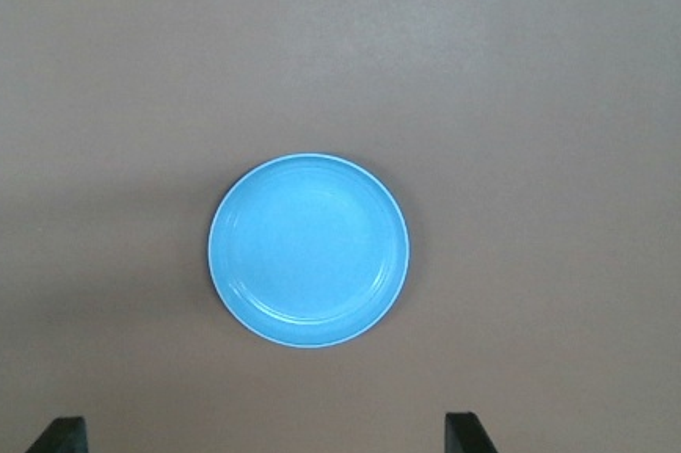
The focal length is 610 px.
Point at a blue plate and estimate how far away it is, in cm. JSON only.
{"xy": [308, 248], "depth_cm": 61.8}
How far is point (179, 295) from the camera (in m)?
0.628
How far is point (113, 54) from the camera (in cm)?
58.6
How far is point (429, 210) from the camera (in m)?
0.609
